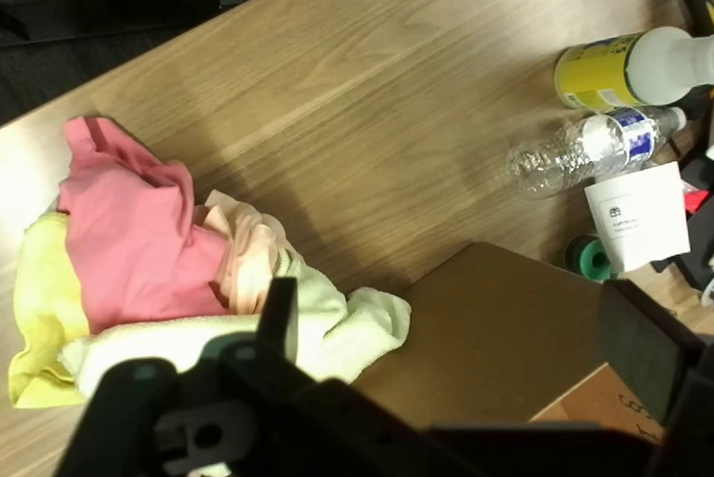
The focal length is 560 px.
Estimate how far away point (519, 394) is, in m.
0.407
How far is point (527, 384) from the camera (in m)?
0.411
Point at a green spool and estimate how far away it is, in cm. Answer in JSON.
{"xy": [590, 256], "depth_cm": 63.2}
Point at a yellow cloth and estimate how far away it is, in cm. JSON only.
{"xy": [47, 271], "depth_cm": 45.7}
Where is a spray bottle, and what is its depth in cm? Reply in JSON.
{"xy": [647, 69], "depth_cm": 50.9}
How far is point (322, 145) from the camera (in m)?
0.562
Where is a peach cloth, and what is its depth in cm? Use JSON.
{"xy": [251, 249], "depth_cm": 42.3}
